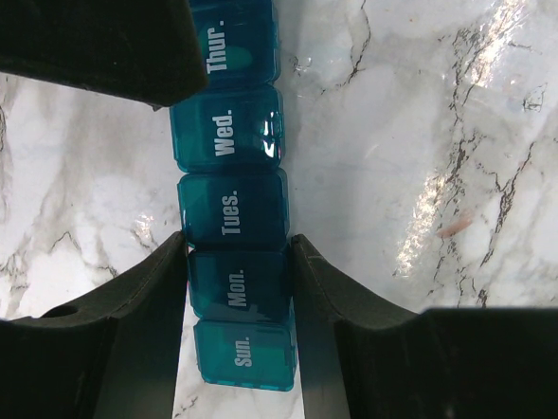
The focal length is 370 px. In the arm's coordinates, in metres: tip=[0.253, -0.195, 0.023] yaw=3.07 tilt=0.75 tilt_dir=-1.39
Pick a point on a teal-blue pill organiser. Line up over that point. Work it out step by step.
Teal-blue pill organiser: pixel (233, 210)
Spot straight below the gripper: (241, 242)
Gap right in the image ≈ 0.001 m
Gap up in the image ≈ 0.016 m
Image right, in the arm's axes = (cos(yaw), sin(yaw)) = (cos(3.07), sin(3.07)) = (-0.997, 0.072)
Image up, in the arm's axes = (-sin(yaw), cos(yaw)) = (-0.072, -0.997)
Move = gap right × image right + gap up × image up = 0.001 × (-0.997, 0.072) + 0.016 × (-0.072, -0.997) = (-0.002, -0.016) m
New position = tip + move = (0.253, -0.195) + (-0.002, -0.016) = (0.251, -0.211) m
Length of the move = √((-0.002)² + (-0.016)²) = 0.016 m
Already lined up (within 0.02 m)? 0.016 < 0.02, so yes
